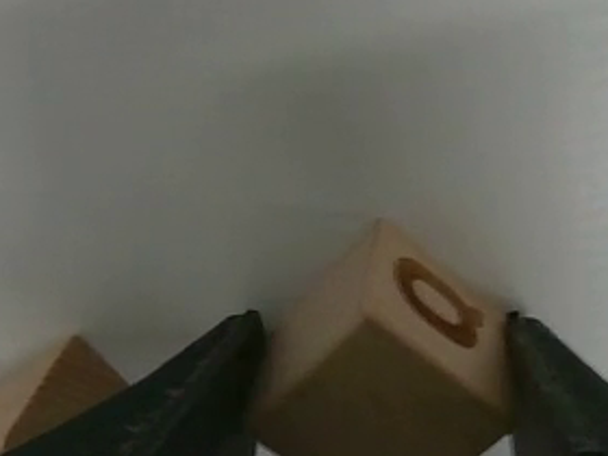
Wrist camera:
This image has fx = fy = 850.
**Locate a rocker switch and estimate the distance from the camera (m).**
Not in the image.

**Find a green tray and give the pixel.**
Not visible.

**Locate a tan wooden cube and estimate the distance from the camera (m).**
(378,413), 0.121 m

